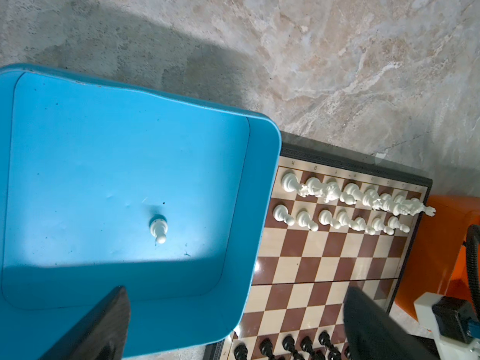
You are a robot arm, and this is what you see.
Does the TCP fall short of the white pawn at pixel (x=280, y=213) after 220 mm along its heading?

No

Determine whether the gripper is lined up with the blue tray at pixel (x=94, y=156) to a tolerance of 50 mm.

No

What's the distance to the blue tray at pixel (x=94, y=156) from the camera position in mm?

About 204 mm

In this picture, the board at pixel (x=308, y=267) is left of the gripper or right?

Right

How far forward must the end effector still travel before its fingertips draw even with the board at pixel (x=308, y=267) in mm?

About 153 mm

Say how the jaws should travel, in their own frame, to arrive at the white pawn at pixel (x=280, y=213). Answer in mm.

48 mm to the right; 83 mm down; 146 mm forward

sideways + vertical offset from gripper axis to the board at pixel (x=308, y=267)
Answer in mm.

88 mm to the right; 164 mm down

